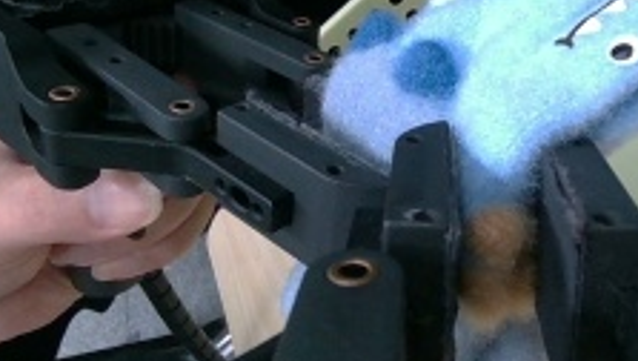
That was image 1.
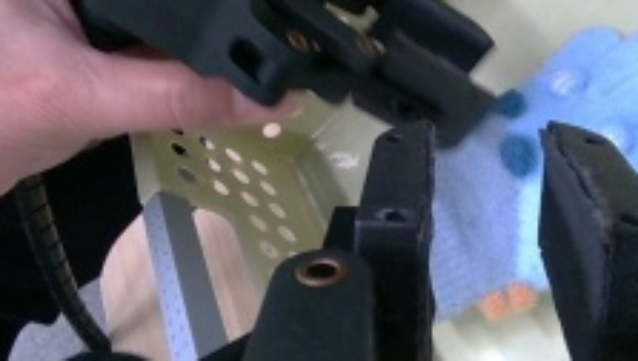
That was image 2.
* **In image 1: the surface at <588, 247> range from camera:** 68 millimeters
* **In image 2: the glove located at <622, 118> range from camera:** 193 millimeters
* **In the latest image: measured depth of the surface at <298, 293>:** 65 millimeters
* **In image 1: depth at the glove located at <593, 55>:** 87 millimeters
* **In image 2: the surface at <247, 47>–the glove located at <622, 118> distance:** 124 millimeters
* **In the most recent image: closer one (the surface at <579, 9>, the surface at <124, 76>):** the surface at <124, 76>
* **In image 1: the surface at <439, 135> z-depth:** 95 millimeters
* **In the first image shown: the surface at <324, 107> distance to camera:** 141 millimeters
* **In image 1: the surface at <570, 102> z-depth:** 87 millimeters
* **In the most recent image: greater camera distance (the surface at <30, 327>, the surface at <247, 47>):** the surface at <30, 327>
